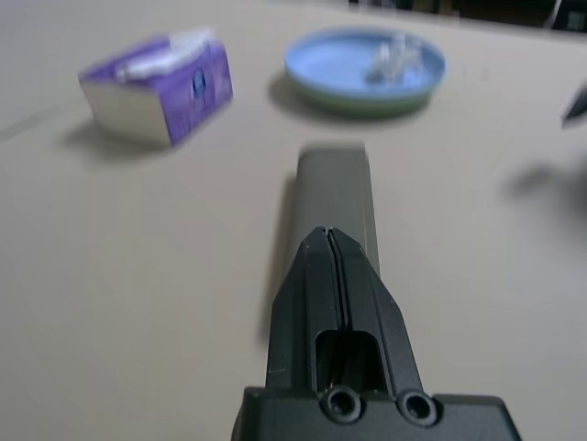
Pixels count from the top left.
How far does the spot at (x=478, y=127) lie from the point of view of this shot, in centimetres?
38.1
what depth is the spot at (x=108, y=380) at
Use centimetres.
19.2
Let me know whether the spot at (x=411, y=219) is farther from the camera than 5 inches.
Yes
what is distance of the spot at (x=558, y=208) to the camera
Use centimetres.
28.9
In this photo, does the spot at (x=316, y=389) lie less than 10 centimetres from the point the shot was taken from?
Yes
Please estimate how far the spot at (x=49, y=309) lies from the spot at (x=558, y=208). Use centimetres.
37.5
